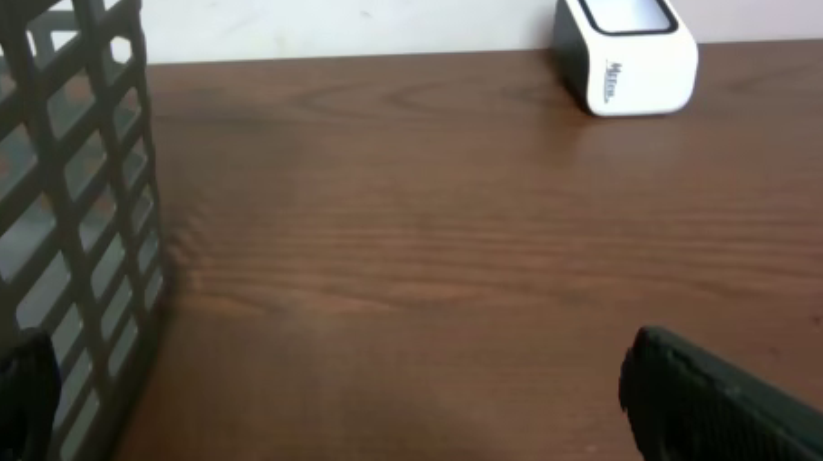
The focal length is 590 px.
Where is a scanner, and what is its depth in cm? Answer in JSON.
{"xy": [626, 42], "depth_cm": 46.2}
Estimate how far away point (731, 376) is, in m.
0.074
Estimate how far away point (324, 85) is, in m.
0.562
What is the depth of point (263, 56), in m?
0.623
